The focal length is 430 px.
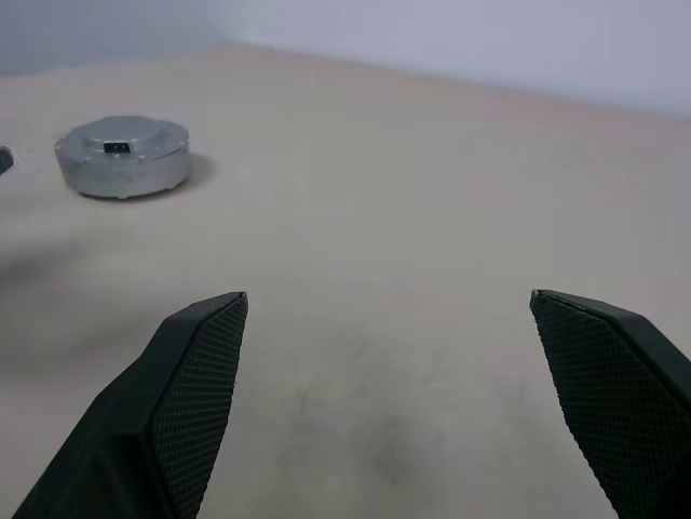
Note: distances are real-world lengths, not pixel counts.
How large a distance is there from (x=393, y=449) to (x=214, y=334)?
0.094m

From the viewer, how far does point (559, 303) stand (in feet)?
0.301

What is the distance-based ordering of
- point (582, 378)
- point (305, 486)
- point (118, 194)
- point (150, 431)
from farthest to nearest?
point (118, 194) → point (305, 486) → point (582, 378) → point (150, 431)

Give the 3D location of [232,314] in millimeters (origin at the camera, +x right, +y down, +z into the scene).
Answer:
(-24, 12, 95)

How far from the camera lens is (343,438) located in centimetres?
15.0

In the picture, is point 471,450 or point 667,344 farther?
point 471,450

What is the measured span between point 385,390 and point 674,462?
114 millimetres

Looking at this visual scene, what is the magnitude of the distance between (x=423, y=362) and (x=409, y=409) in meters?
0.023

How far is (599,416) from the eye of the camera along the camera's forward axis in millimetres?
77

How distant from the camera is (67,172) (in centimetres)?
28.1

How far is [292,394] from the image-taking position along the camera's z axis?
0.163 m

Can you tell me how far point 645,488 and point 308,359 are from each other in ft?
0.416

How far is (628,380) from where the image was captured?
0.227 ft

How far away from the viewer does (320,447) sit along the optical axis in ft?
0.481

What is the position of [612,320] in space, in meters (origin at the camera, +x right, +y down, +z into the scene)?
(0.049, 0.011, 0.077)

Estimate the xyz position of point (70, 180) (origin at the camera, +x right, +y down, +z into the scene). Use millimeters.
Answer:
(-182, -53, 285)

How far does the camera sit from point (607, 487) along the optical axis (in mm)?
75

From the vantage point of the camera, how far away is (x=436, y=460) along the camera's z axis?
0.479ft

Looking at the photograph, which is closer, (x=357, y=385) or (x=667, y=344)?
(x=667, y=344)

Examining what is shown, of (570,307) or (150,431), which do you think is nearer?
(150,431)

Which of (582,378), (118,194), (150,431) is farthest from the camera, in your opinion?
(118,194)

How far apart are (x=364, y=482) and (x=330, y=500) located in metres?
0.013

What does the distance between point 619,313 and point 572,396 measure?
0.78 inches
